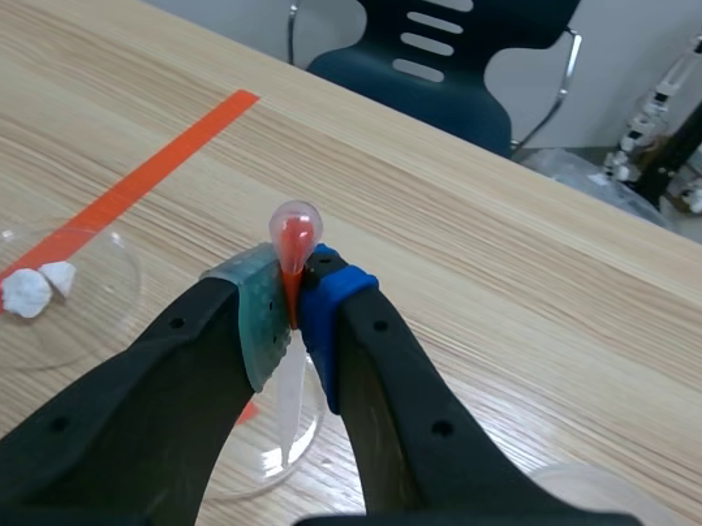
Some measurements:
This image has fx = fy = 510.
In camera coordinates, the red bulb at (293, 231) has a depth of 10 cm.
The distance from the camera to the surface at (405, 302) comes out to 32 cm.
The camera is separated from the surface at (95, 396) by 7 cm.
In camera coordinates, the surface at (504, 156) has a depth of 98 cm.
The image puts the surface at (483, 300) at a depth of 33 cm.
In this photo, of the surface at (498, 48) and the surface at (201, 115), the one closer to the camera is the surface at (201, 115).
The range from the camera to the surface at (97, 33) is 43 cm.
